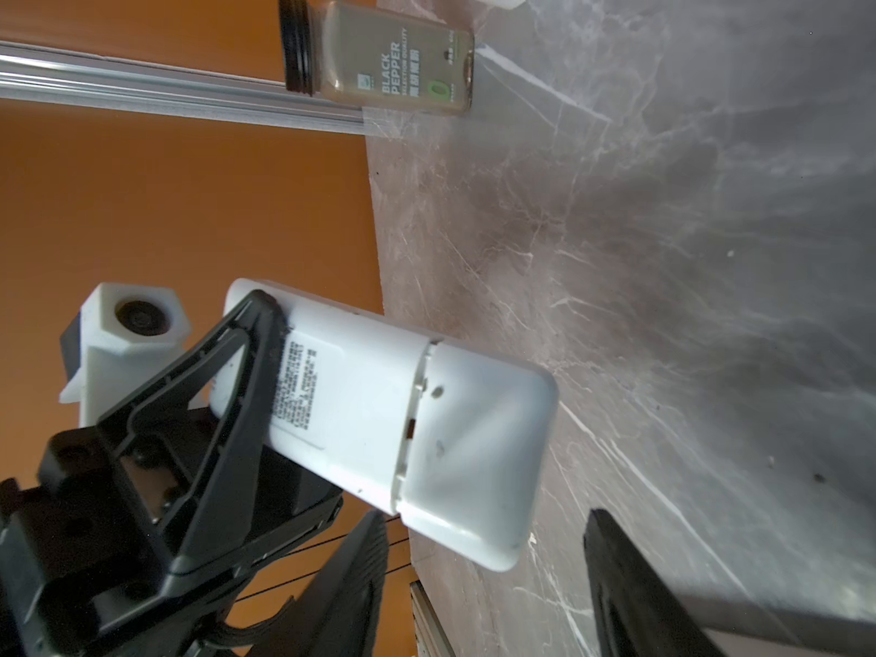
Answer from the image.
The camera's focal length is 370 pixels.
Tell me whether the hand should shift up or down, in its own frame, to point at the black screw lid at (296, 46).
up
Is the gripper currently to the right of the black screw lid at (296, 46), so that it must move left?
yes
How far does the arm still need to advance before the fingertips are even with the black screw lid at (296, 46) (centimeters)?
about 16.9 cm
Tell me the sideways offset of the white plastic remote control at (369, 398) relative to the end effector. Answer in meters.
left 0.034 m
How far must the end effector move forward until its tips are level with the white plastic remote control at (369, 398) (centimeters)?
about 3.0 cm
